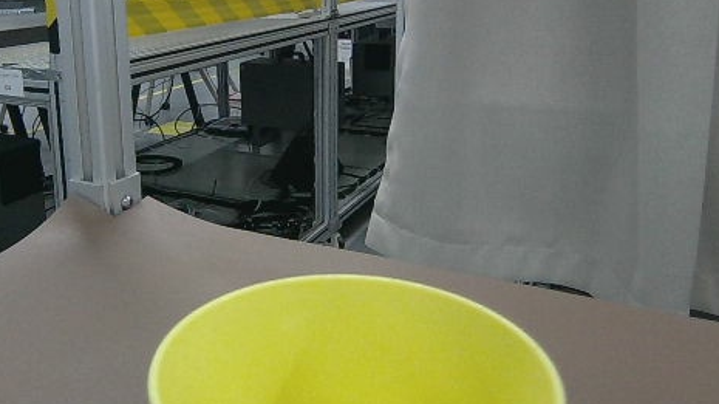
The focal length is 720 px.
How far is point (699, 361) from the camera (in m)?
0.30
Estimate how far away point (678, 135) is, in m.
0.77
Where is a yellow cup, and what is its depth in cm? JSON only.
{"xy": [480, 393], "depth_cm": 15.7}
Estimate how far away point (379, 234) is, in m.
1.01
